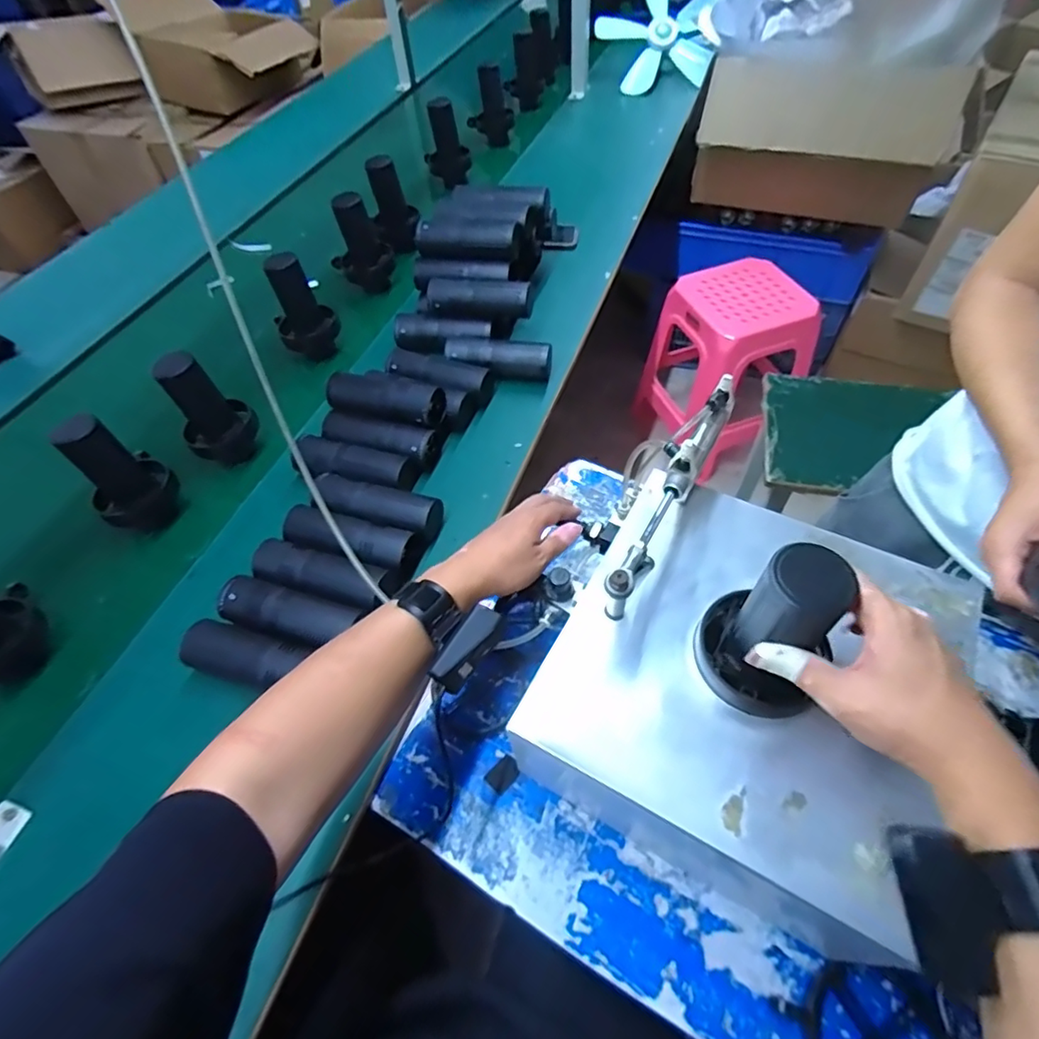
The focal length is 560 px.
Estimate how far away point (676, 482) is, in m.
0.490
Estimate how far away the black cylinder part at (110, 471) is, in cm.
69.9
